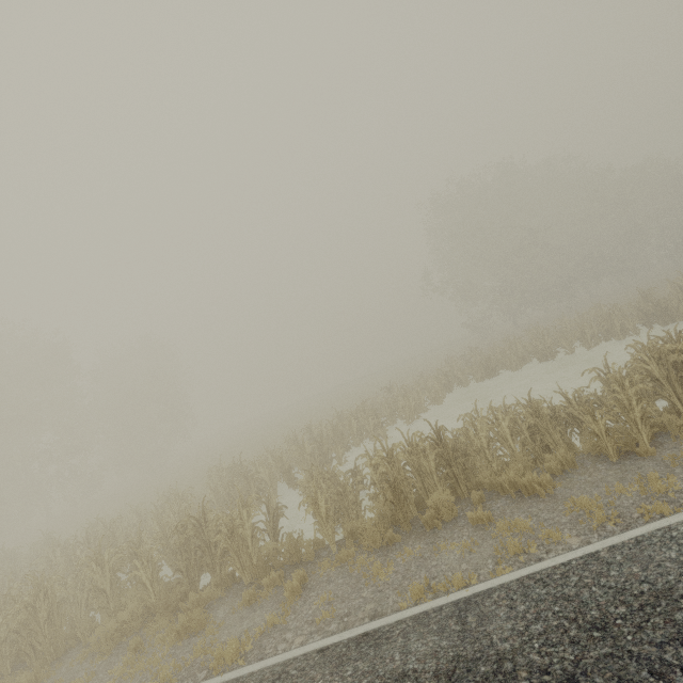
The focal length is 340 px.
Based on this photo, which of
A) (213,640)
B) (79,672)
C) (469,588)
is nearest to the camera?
(469,588)

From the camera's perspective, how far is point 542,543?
18.4 ft

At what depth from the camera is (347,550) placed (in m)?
7.32

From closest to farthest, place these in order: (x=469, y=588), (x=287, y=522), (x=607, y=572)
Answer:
(x=607, y=572) → (x=469, y=588) → (x=287, y=522)

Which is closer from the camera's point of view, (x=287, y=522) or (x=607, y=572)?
(x=607, y=572)

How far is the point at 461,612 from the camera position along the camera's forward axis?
4695 mm

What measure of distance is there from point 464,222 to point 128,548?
34.6m

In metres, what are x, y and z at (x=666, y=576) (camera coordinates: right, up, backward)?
(3.82, -2.77, -4.02)

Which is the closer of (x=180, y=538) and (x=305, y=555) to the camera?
(x=305, y=555)

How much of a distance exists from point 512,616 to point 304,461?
1163 centimetres

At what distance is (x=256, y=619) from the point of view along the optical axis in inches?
259

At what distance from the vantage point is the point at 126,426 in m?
35.0

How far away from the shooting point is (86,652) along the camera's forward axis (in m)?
7.71

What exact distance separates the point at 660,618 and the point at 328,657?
13.3ft

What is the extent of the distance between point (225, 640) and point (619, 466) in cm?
828

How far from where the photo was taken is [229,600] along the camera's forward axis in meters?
7.60

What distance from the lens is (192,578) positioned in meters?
8.78

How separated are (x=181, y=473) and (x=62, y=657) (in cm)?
2423

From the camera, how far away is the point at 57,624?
834 cm

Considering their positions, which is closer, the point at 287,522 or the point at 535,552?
the point at 535,552

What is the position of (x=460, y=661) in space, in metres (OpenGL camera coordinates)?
(1.39, -3.73, -3.99)
